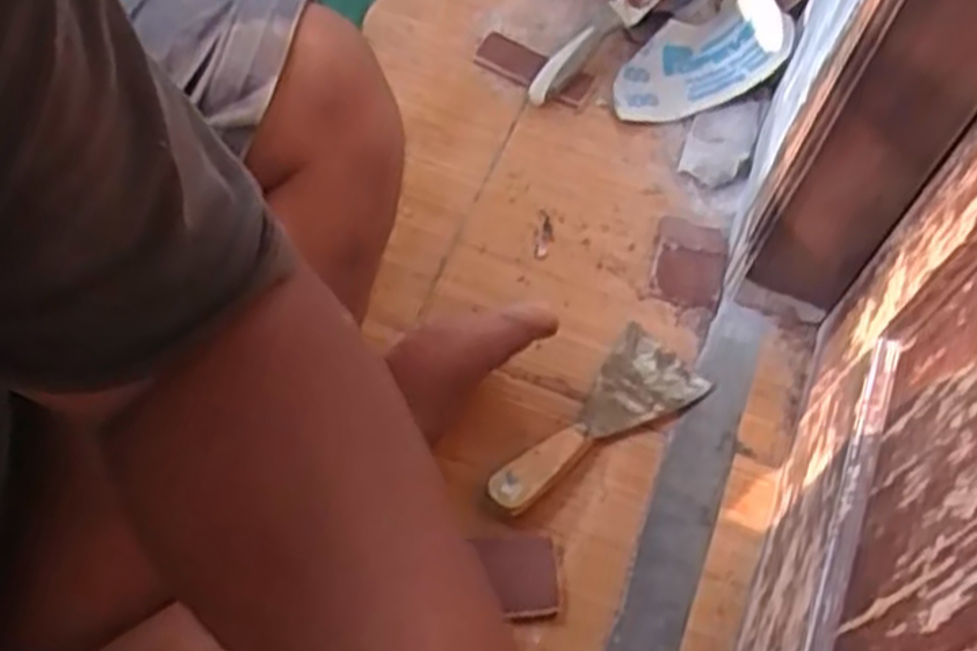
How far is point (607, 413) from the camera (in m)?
0.626
